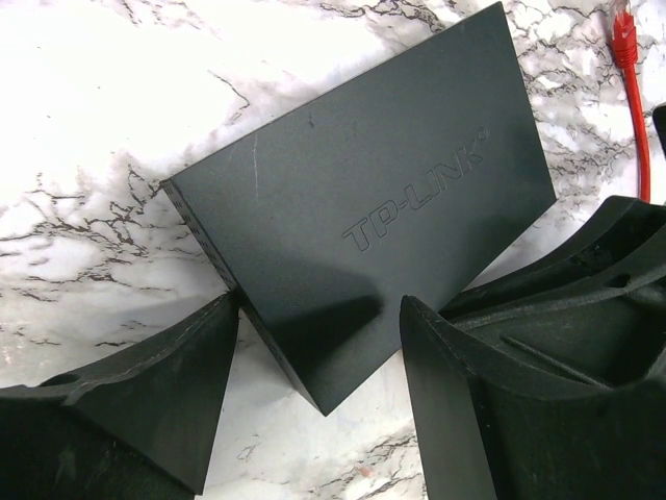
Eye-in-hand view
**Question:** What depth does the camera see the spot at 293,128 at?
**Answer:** approx. 0.129 m

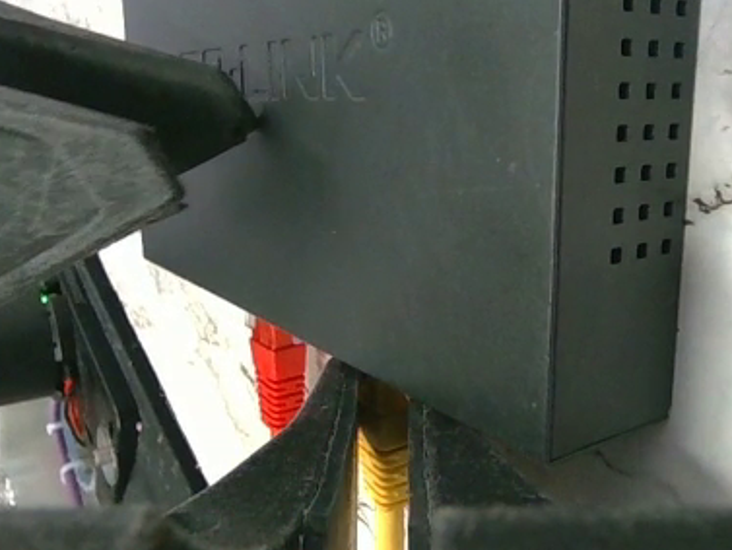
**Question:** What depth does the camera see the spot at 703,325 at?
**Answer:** approx. 0.099 m

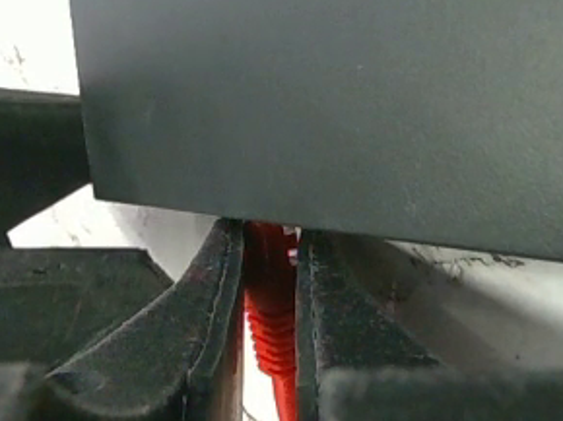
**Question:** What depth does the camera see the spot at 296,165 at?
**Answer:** approx. 0.112 m

